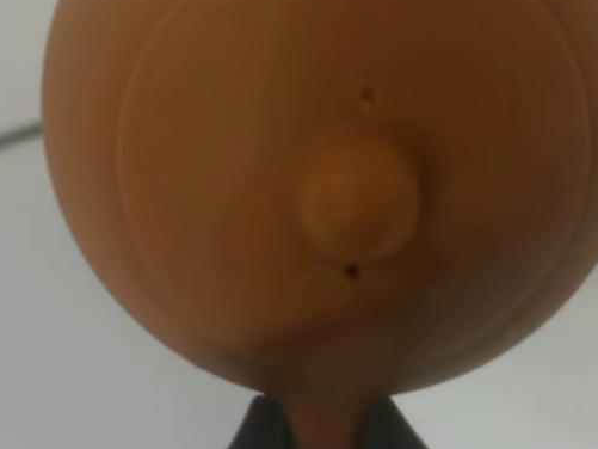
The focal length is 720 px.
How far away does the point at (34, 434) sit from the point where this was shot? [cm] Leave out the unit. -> 29.7
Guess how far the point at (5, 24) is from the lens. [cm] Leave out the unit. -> 22.6
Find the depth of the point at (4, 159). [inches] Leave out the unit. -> 9.6
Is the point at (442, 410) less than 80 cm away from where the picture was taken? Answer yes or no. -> yes
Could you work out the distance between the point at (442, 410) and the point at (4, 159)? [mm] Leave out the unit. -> 209
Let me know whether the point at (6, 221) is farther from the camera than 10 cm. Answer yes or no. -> yes
